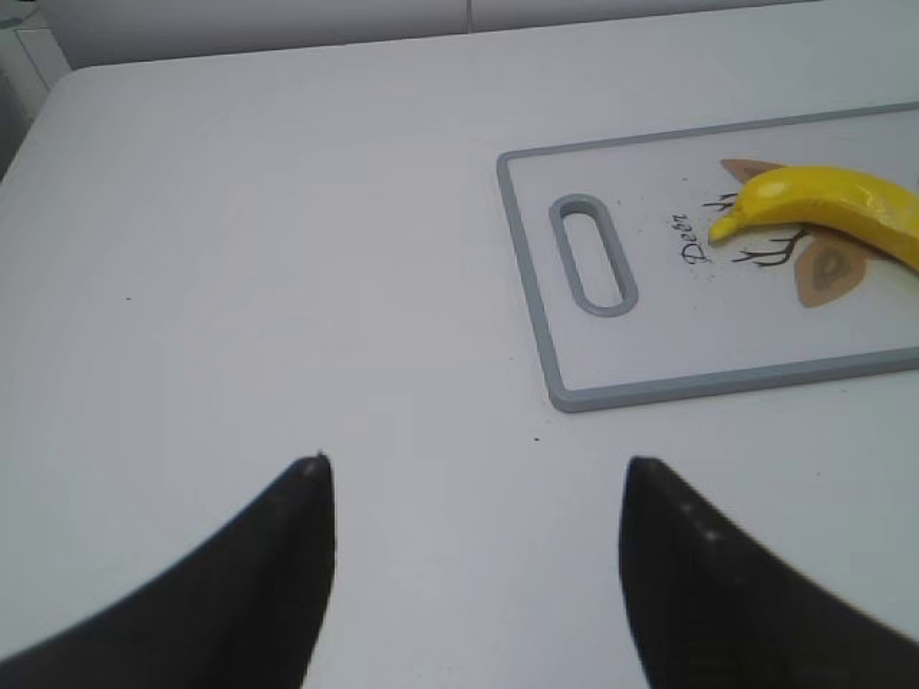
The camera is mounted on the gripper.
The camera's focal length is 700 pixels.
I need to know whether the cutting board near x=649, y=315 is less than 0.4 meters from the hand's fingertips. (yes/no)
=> yes
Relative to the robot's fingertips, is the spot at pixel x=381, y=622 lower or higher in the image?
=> lower
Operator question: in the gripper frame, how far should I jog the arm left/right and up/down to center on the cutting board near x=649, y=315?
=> 0.109 meters right; 0.072 meters down
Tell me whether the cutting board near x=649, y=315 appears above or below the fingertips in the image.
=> above
